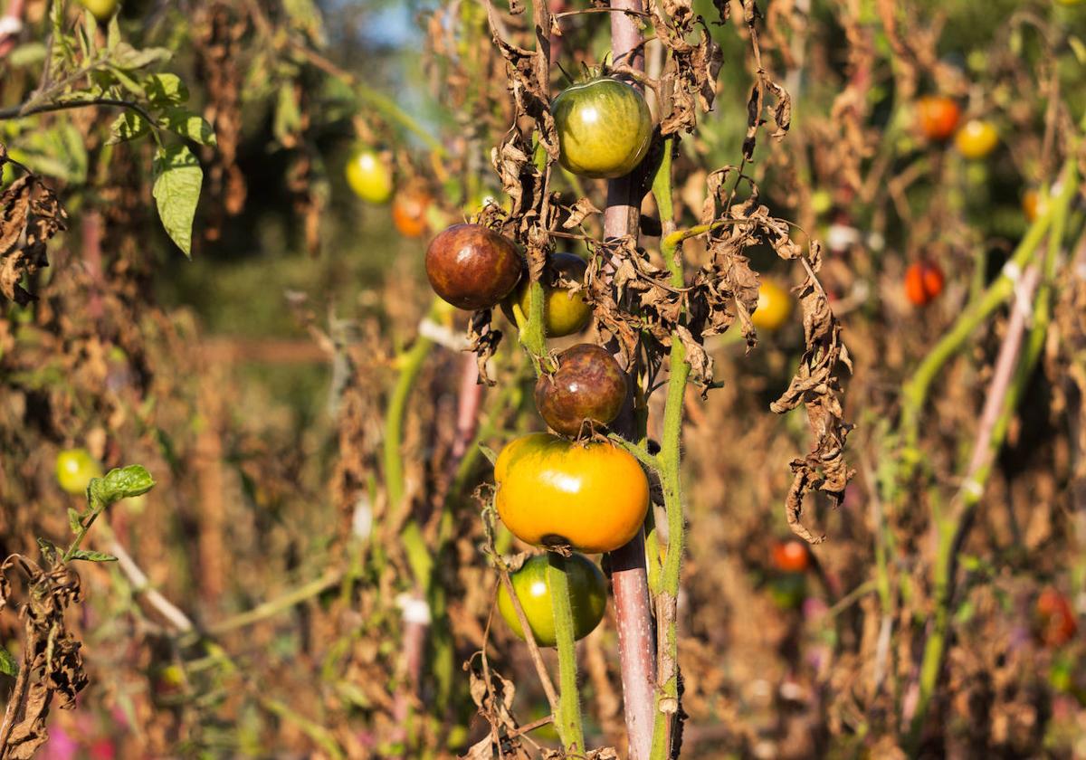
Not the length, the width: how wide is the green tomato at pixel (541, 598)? My estimate is 5.2 cm.
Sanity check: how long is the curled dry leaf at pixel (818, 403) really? I'd say 13.1 cm.
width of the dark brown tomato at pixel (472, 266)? Close to 4.1 cm.
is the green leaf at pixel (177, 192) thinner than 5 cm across yep
